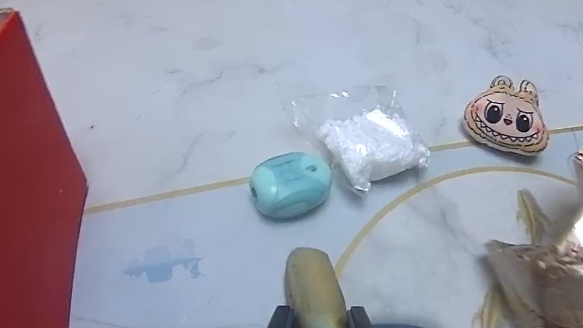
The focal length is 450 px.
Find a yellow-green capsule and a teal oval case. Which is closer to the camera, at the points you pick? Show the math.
Yellow-green capsule: at (314, 304), depth ≈ 15.2 cm
Teal oval case: at (291, 186), depth ≈ 20.4 cm
Comparison: 15.2 < 20.4
Closer: yellow-green capsule
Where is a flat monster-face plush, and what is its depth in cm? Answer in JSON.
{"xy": [507, 120], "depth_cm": 24.3}
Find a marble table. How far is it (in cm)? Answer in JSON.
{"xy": [273, 29], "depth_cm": 31.2}
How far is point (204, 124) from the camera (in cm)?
24.9
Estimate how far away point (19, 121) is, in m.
0.14
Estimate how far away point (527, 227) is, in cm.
22.9
